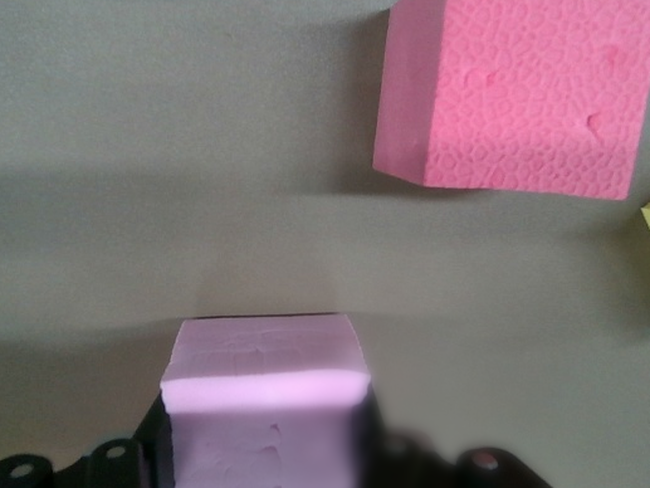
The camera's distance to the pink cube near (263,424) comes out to 13.3 cm.
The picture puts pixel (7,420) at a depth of 19.2 cm.
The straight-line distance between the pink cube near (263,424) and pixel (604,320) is 16.2 cm.
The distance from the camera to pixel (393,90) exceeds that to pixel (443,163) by 3.5 cm.
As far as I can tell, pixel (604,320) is 21.7 cm from the camera.
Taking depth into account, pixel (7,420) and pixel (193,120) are 14.3 cm apart.
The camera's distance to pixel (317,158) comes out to 18.2 cm.
